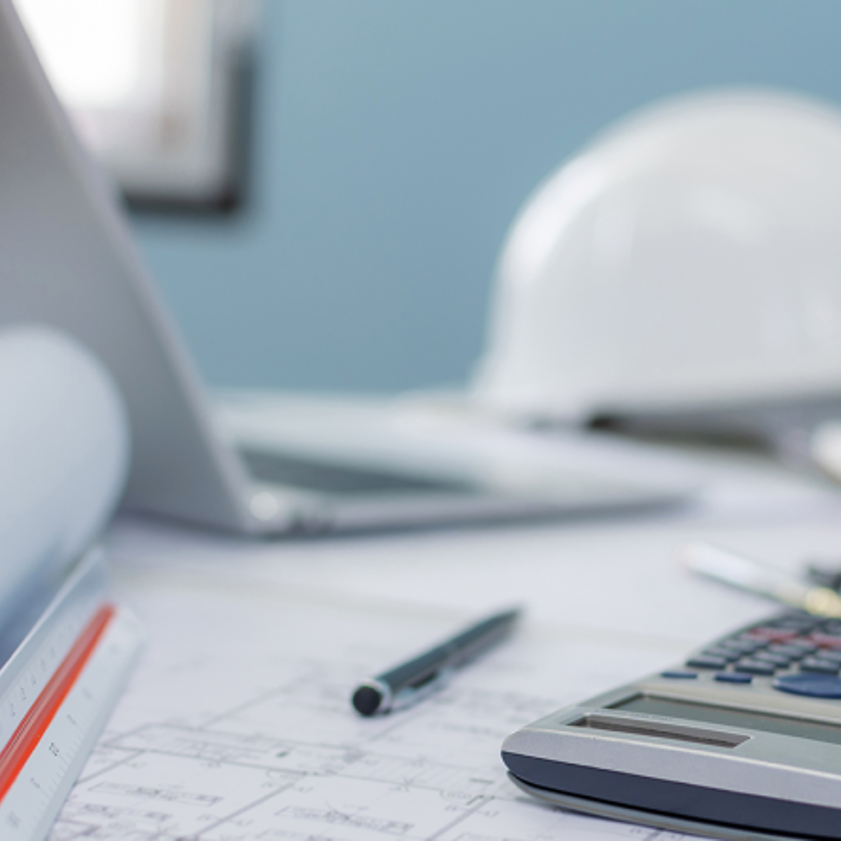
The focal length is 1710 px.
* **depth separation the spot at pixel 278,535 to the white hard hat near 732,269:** 11.9 in
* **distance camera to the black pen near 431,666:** 17.0 in
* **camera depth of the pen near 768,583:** 21.6 in
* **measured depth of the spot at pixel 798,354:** 35.3 in
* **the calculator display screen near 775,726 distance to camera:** 14.3 in
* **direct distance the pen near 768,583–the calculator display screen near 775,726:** 7.4 in
